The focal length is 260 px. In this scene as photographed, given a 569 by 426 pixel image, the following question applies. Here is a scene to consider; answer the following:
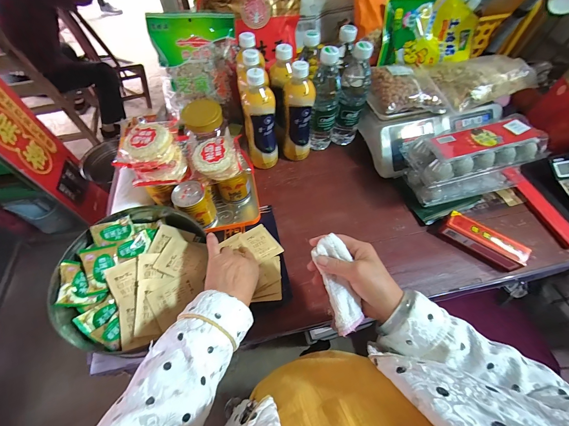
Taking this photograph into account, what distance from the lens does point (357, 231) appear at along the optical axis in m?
0.49

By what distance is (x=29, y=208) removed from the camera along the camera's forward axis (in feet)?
3.77

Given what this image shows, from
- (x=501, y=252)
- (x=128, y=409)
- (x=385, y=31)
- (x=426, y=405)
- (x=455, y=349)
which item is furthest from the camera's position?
(x=385, y=31)

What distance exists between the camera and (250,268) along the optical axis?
1.241ft

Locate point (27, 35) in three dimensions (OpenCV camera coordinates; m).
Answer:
(-1.156, -0.799, 1.150)

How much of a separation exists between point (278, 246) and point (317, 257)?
153 millimetres

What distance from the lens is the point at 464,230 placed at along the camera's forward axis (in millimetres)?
437

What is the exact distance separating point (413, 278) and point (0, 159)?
1.29 meters

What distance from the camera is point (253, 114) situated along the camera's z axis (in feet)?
1.54

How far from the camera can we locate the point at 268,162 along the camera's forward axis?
0.56m

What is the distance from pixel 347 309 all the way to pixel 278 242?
20.7 cm

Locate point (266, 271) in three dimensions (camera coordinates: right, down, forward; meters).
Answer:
(-0.032, 0.100, 0.440)

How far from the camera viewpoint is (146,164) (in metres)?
0.39

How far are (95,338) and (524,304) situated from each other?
0.98 metres

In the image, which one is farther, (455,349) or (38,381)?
(38,381)

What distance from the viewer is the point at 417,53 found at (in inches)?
21.77

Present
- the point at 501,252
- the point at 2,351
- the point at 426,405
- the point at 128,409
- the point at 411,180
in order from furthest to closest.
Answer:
the point at 2,351, the point at 411,180, the point at 501,252, the point at 128,409, the point at 426,405

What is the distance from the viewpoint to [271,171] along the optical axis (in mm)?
577

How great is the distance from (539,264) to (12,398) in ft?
5.72

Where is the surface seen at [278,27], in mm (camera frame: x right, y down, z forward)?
(-13, -398, 551)

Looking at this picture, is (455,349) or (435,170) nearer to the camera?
(455,349)

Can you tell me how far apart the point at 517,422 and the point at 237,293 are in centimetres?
27.8

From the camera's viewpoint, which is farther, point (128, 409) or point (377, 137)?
point (377, 137)
